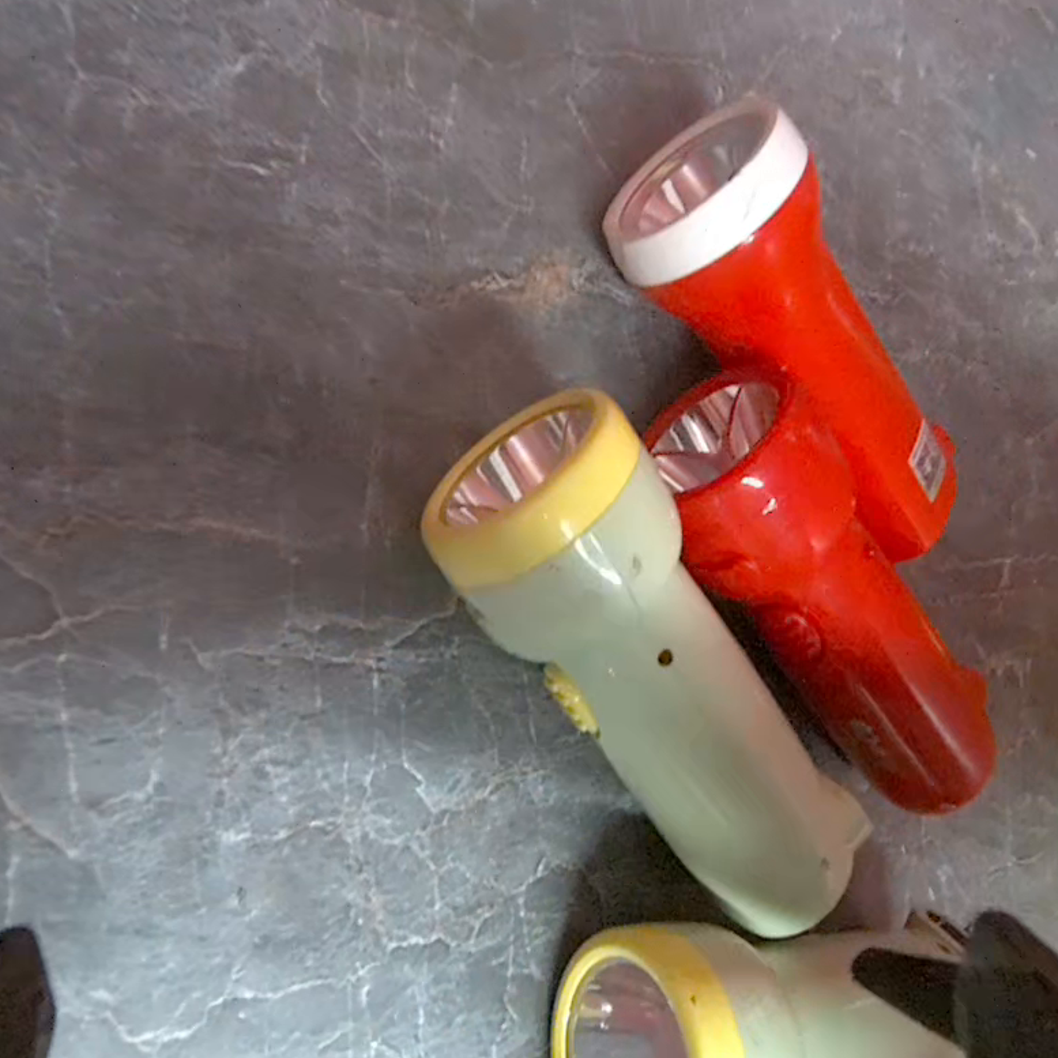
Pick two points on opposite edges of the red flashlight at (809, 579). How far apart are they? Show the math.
Real size: about 12.0 cm
Edge pixels: (701, 386), (939, 811)
Apparent size = sqrt((939 - 701)^2 + (811 - 386)^2) = 487 px
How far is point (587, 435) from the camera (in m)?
0.166
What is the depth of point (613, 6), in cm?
23.8
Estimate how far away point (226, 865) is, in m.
0.166
